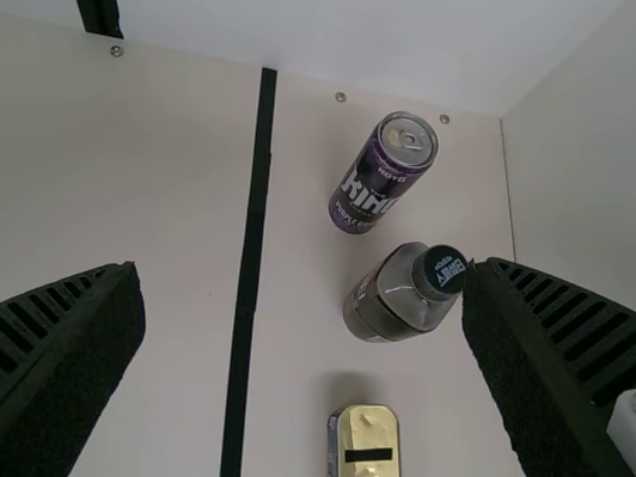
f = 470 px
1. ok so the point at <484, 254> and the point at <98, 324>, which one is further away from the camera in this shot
the point at <484, 254>
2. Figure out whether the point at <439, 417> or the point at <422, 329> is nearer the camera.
the point at <422, 329>
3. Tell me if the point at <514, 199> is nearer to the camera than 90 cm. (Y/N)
Y
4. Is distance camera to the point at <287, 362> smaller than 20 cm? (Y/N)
N
